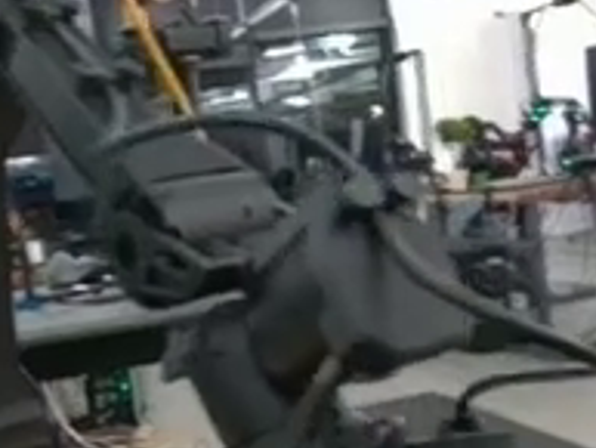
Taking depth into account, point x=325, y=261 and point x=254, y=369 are 55 millimetres apart.
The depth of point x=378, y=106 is 5580 millimetres.
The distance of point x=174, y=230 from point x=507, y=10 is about 5449 millimetres.
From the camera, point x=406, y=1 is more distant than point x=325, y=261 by 5248 millimetres.
